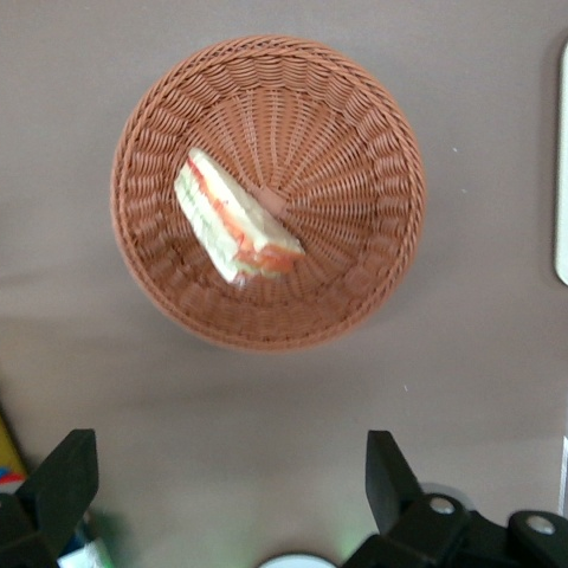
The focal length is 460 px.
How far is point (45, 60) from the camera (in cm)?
44.0
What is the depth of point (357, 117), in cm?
42.3
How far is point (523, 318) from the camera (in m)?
0.518
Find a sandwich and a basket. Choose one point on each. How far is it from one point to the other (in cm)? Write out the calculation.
Sandwich: at (233, 218), depth: about 38.4 cm
Basket: at (361, 142), depth: about 44.3 cm
Gap across the image: about 14.5 cm
Depth gap = 44.3 - 38.4 = 5.9 cm
Distance = sqrt(gap across the image^2 + depth gap^2) = sqrt(14.5^2 + 5.9^2) = 15.7 cm
